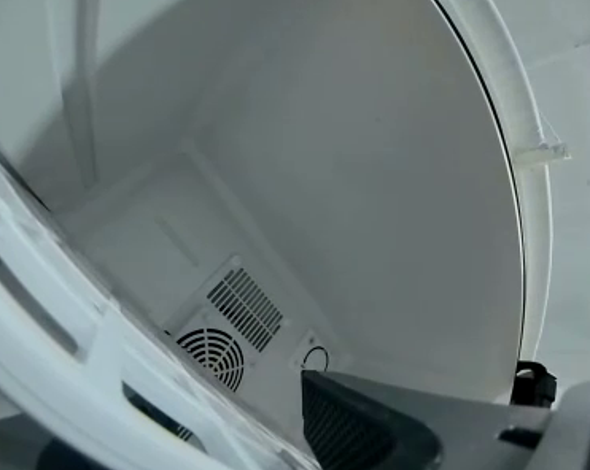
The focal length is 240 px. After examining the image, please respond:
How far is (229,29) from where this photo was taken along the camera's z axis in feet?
0.302

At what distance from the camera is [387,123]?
0.391ft

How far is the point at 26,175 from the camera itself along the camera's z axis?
58 mm

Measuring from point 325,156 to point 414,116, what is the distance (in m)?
0.057

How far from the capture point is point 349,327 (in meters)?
0.264

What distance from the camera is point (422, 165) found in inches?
4.88

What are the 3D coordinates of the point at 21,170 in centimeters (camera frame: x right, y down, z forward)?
(-10.3, -2.9, 5.4)

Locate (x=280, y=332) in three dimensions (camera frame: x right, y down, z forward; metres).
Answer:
(-0.013, 0.106, 0.247)

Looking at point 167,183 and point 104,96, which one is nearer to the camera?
point 104,96

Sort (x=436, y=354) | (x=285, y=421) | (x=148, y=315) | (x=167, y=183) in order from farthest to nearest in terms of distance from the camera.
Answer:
(x=285, y=421)
(x=436, y=354)
(x=167, y=183)
(x=148, y=315)

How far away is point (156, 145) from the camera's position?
15.4 cm

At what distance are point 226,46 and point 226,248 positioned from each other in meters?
0.163

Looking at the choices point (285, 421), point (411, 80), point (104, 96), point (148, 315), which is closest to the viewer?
point (104, 96)

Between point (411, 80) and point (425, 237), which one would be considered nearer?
point (411, 80)

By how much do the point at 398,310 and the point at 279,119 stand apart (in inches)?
7.03

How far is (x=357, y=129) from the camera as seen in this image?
0.424 feet

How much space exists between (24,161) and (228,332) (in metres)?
0.200

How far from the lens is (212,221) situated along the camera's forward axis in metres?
0.211

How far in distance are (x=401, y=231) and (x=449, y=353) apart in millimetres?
141

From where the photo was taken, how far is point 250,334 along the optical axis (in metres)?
0.222

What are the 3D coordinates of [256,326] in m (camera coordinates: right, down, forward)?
(-0.036, 0.092, 0.228)

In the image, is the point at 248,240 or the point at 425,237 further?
the point at 248,240

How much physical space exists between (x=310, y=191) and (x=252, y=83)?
3.25 inches
